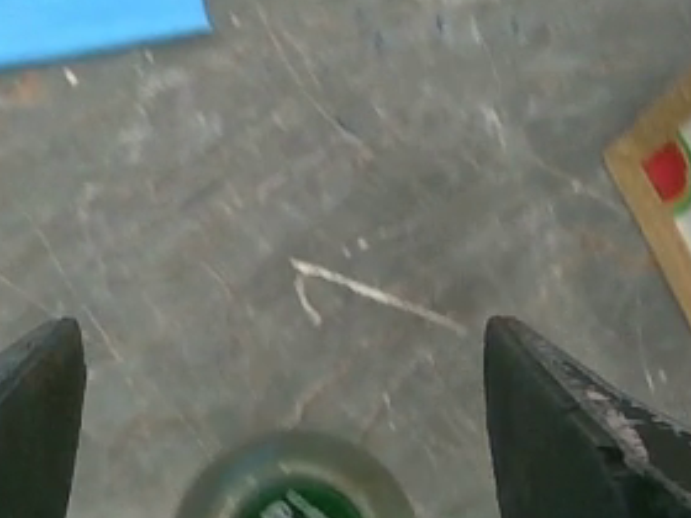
Question: What's the distance from my viewpoint to the spot at pixel (428, 139), in centimeters?
Answer: 38.9

Question: How much distance separates the camera from the spot at pixel (161, 437), in centimeters?
Answer: 34.7

Question: what is distance of the spot at pixel (373, 309) to the camera
(Unit: centimeters)
Answer: 36.7

Question: how far away is the spot at pixel (373, 309) from the spot at pixel (633, 171)
(Unit: centimeters)
Answer: 11.6

Question: Please tell me the depth of the spot at pixel (573, 233) as seen from the camera. (Unit: centimeters)
Answer: 38.1

Question: what is distance of the spot at pixel (524, 408) to the camera
(Unit: centimeters)
Answer: 12.3

Question: Would you say the spot at pixel (282, 272) sits under 81 cm away from the camera?
Answer: Yes.

